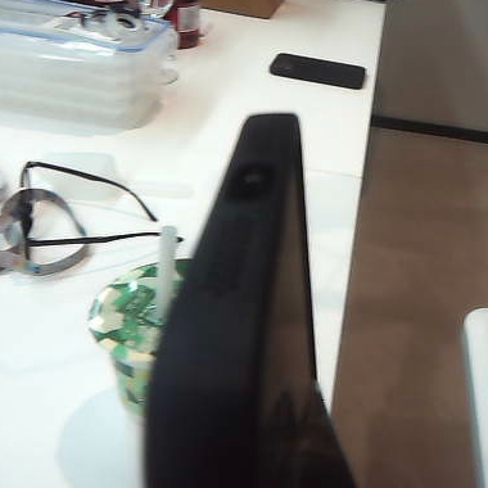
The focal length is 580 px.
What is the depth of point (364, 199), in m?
2.064
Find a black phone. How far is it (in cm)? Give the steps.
Location: (297, 67)
Endpoints: (272, 63), (364, 78)
Apparent span = √((364 - 272)² + (78 - 63)²) = 93 px
Physical span ≈ 16.4 cm
Distance from the camera = focal length × physical span / apparent span = 580 × 16.4 / 93 = 102.3 cm
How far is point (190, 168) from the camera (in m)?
0.724
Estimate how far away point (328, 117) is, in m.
0.890
